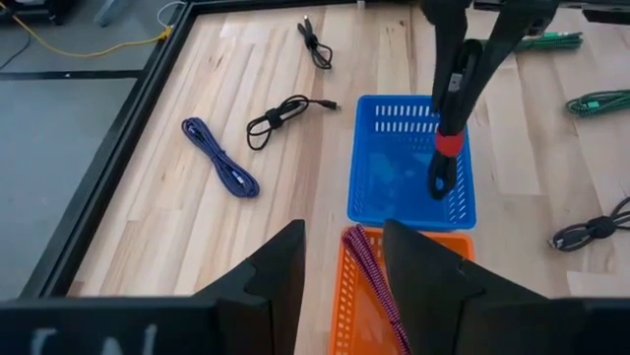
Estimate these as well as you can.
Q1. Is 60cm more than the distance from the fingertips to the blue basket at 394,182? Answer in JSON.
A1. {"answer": true}

